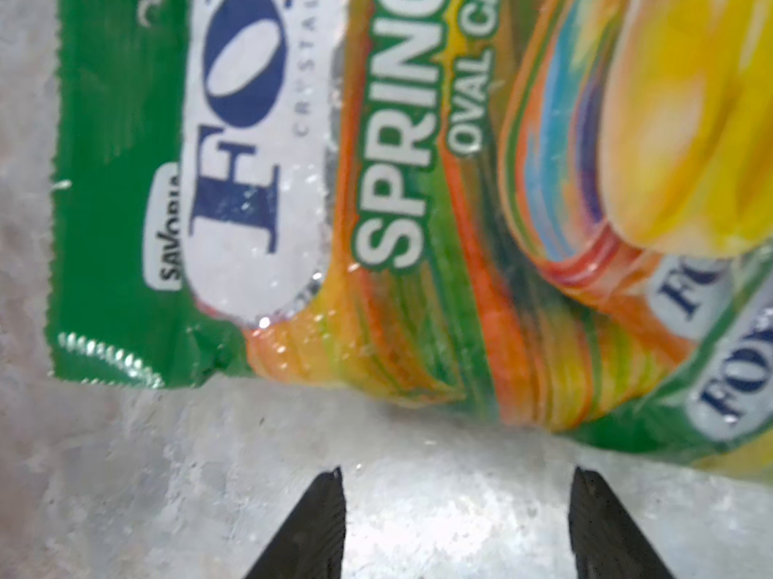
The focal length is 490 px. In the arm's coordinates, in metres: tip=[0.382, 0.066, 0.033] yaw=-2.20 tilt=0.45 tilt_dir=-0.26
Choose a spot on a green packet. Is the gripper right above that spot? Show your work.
Green packet: at (462, 88)
Spot straight below the gripper: (461, 455)
Error right in the image ≈ 0.005 m
Error up in the image ≈ 0.070 m
Image right, in the arm's axes = (cos(yaw), sin(yaw)) = (cos(-2.20), sin(-2.20)) = (-0.589, -0.808)
Image up, in the arm's axes = (-sin(yaw), cos(yaw)) = (0.808, -0.589)
Move = error right × image right + error up × image up = 0.005 × (-0.589, -0.808) + 0.070 × (0.808, -0.589) = (0.054, -0.045) m
Target = tip + move = (0.382, 0.066) + (0.054, -0.045) = (0.436, 0.021) m
Length of the move = √(0.054² + (-0.045)²) = 0.070 m
Lined up (within 0.02 m)? 0.070 ≥ 0.02, so no
